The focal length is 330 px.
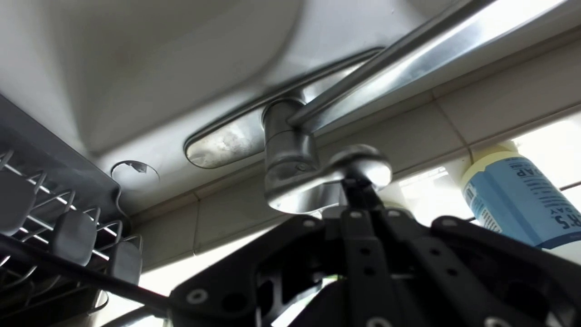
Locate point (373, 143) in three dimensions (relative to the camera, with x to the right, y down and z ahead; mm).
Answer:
(88, -24, 364)

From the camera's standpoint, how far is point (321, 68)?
1.081ft

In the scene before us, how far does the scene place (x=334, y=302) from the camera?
0.09 meters

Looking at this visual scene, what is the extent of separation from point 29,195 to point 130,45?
0.507ft

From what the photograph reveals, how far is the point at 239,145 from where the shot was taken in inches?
14.82

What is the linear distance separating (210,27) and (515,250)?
0.28m

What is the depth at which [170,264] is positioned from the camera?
38.9 centimetres

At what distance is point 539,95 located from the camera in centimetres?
31.4

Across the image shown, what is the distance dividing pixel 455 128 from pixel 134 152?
0.34 meters

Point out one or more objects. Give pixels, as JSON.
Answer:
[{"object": "lever", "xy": [317, 185]}]

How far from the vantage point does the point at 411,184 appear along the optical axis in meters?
0.33

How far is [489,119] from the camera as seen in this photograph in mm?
321

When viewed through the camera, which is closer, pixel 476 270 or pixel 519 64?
pixel 476 270

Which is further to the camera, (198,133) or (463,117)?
(198,133)

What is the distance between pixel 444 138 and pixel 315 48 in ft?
0.51

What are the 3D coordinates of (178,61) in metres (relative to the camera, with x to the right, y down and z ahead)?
(-0.108, -0.097, 0.315)

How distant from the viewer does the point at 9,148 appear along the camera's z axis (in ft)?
0.99

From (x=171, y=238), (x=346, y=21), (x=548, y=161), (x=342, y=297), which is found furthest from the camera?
(x=171, y=238)
